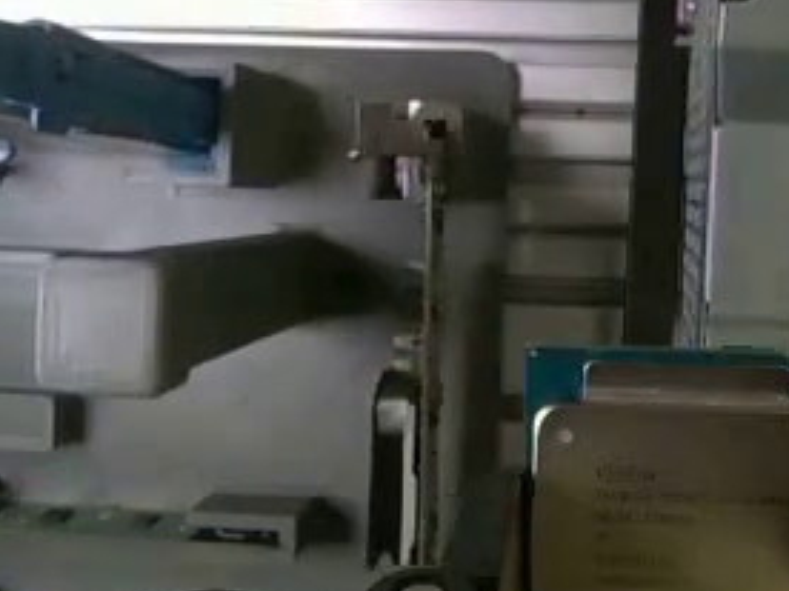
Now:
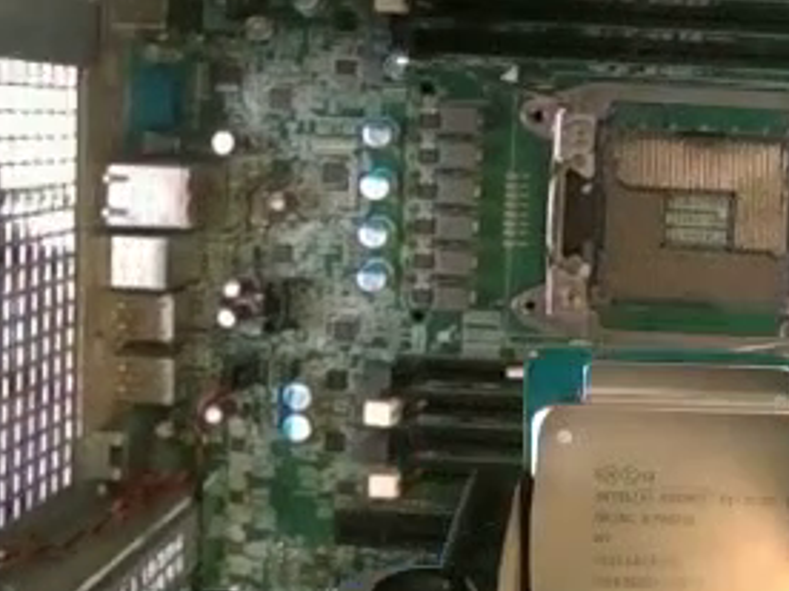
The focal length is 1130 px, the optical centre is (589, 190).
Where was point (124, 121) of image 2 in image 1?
hidden
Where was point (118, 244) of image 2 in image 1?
hidden
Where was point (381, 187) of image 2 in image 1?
out of view
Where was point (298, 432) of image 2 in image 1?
out of view
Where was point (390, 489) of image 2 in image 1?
out of view
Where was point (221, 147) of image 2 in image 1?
out of view
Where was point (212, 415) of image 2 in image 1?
hidden
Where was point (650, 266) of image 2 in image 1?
out of view
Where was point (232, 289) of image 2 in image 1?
out of view
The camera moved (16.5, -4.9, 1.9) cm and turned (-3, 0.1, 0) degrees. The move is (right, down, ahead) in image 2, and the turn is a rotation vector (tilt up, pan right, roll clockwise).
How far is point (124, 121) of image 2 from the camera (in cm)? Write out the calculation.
Same point in image 1: hidden, so can't triangulate
Depth ≈ 31.6 cm
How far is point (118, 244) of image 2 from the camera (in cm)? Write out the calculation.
Same point in image 1: hidden, so can't triangulate
Depth ≈ 30.6 cm
